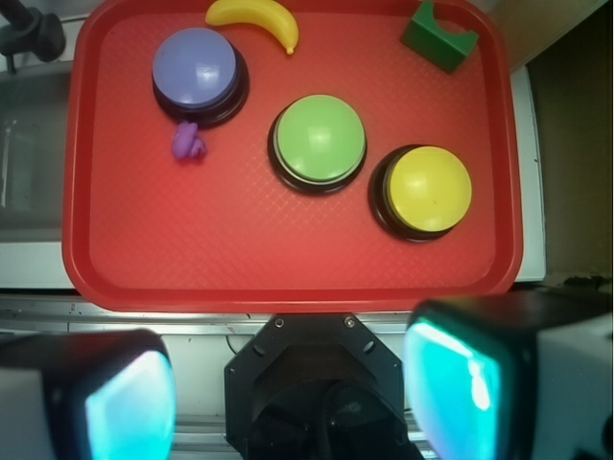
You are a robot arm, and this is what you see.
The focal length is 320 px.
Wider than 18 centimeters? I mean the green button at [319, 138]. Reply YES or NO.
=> NO
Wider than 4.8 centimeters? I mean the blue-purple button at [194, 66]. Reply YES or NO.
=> YES
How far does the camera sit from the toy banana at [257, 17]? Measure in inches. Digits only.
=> 11.0
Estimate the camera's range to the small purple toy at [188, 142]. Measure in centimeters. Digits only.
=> 26.0
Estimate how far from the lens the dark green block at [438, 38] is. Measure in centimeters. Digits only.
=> 27.1
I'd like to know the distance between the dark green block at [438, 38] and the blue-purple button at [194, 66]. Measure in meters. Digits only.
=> 0.217
